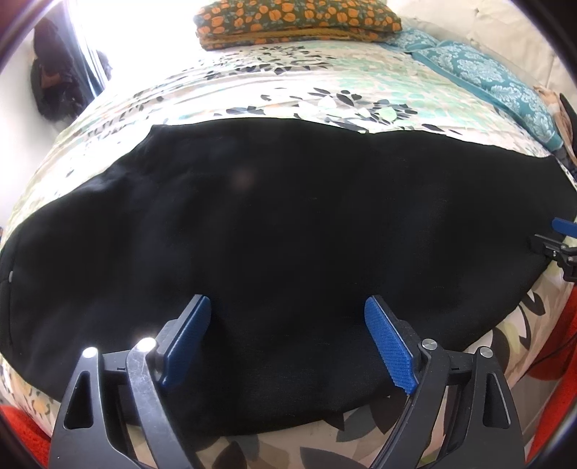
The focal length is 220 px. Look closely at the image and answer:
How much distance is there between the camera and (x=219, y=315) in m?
0.103

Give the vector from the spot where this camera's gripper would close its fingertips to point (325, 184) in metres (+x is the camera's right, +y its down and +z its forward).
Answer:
(0.026, -0.069, 0.010)

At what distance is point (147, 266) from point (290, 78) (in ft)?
1.252

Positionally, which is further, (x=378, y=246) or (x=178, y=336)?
(x=378, y=246)

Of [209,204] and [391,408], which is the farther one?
[209,204]

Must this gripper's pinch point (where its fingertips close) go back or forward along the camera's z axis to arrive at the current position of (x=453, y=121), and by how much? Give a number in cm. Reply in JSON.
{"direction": "forward", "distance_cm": 10.7}

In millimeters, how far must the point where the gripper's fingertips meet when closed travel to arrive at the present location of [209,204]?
74

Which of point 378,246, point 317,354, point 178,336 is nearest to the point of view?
point 178,336

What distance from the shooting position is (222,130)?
157 mm

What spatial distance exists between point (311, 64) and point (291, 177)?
0.464m

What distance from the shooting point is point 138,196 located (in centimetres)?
14.2

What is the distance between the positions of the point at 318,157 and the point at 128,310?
0.161 metres

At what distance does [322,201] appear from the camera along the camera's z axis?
5.29 inches

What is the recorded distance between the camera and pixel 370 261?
11.5 centimetres

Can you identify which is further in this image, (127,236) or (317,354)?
(127,236)

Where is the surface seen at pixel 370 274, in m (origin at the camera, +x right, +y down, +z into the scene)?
(0.045, 0.019, 0.111)

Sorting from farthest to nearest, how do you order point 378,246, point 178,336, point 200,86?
point 200,86 → point 378,246 → point 178,336

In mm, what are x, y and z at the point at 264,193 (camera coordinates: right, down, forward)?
(-13, -28, 137)

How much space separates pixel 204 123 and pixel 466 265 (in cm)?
22.3

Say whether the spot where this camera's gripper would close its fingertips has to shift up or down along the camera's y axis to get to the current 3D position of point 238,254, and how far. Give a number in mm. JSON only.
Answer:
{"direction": "up", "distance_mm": 26}

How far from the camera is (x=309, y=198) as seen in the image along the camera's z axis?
0.135m

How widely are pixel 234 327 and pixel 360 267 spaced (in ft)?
0.235

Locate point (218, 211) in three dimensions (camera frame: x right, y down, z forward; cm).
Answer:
(-4.1, -1.7, 13.3)

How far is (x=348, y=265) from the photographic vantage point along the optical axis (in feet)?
0.374

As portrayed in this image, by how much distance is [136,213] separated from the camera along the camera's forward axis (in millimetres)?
136

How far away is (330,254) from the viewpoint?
4.61 inches

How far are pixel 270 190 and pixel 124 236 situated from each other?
0.108 metres
